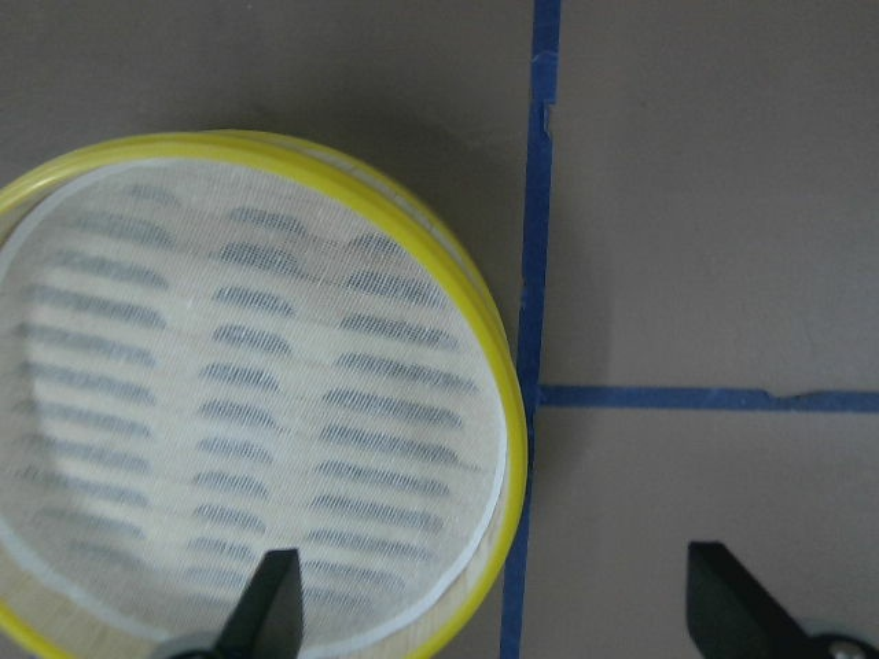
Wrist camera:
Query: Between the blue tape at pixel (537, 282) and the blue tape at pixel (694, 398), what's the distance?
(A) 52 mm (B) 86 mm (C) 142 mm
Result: (B) 86 mm
